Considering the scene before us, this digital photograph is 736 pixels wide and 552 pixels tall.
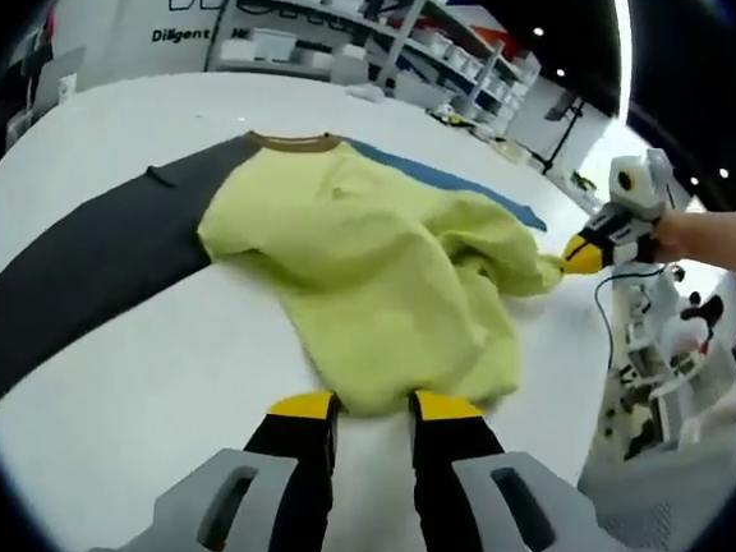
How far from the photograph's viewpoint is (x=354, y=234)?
0.148 meters

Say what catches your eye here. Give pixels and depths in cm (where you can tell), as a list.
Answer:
- white table (156,387)
- garment (360,265): 14.8 cm

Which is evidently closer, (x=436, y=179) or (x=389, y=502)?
(x=389, y=502)

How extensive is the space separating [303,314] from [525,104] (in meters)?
5.755

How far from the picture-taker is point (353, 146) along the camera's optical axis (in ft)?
1.143

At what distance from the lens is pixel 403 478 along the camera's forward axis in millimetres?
104

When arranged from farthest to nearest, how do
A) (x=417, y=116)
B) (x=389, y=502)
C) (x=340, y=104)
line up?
(x=417, y=116) > (x=340, y=104) > (x=389, y=502)

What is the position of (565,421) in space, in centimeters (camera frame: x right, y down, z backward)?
(16.0, 12.1, -15.4)

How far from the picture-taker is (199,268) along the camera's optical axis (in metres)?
0.145

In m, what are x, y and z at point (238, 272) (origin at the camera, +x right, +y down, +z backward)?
(-0.080, -0.002, -0.154)

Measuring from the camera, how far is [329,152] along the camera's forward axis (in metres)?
0.311

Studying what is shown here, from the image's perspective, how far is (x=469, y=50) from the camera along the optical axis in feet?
8.448

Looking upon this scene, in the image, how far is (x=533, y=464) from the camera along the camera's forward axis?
1.98 inches

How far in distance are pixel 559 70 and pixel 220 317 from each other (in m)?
6.248

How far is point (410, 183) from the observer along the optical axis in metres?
0.327

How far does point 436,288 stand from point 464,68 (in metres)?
3.552

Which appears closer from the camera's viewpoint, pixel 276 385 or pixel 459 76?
pixel 276 385

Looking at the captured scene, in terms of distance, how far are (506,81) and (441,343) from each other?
5124 millimetres
